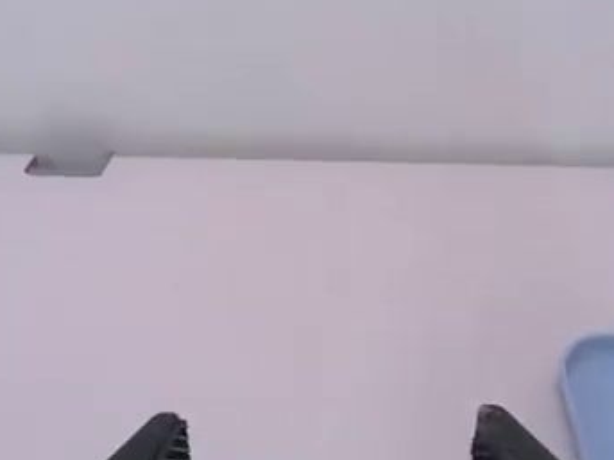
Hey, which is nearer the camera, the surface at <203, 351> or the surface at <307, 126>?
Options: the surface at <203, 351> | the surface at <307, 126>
the surface at <203, 351>
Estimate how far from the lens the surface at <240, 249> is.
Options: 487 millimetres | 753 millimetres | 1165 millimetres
487 millimetres
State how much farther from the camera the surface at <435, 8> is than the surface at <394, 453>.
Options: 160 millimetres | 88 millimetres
160 millimetres
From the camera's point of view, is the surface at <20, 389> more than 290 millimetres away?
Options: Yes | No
Yes
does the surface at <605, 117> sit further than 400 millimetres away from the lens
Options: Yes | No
Yes
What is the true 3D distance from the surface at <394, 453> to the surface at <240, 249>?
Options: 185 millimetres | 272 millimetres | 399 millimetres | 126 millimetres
185 millimetres
